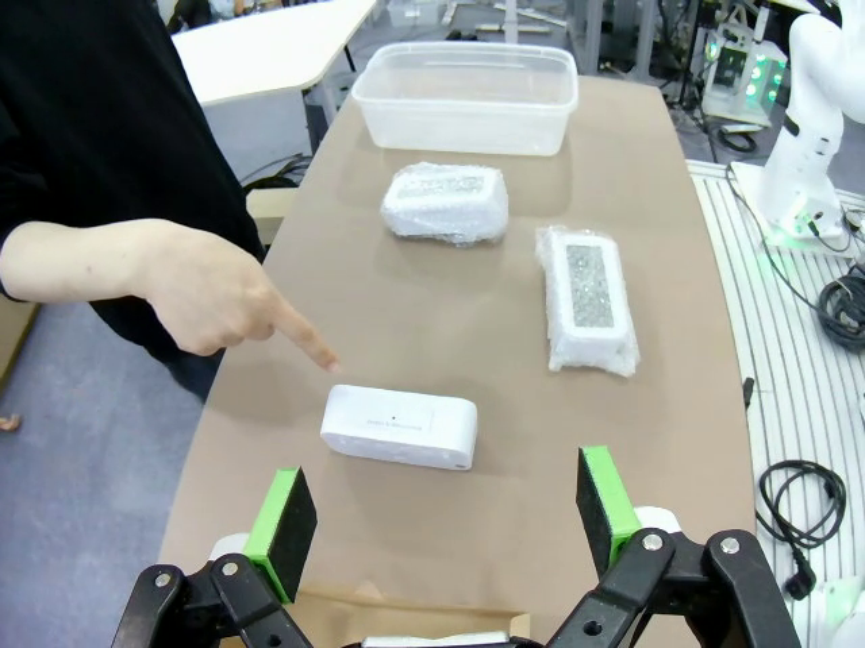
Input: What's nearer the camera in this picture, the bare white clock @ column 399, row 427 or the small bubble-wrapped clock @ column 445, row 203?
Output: the bare white clock
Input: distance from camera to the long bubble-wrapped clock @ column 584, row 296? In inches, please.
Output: about 19.2 in
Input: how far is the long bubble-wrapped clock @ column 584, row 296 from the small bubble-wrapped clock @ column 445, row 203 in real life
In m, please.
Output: about 0.197 m
